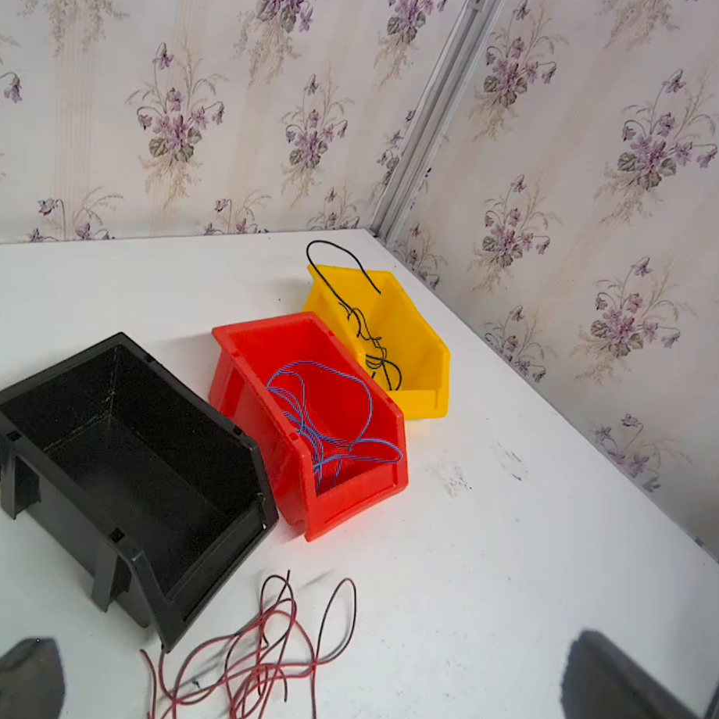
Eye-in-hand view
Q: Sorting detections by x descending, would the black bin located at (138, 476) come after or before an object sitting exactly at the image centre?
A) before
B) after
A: B
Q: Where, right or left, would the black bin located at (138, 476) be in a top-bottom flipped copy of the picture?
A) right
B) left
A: B
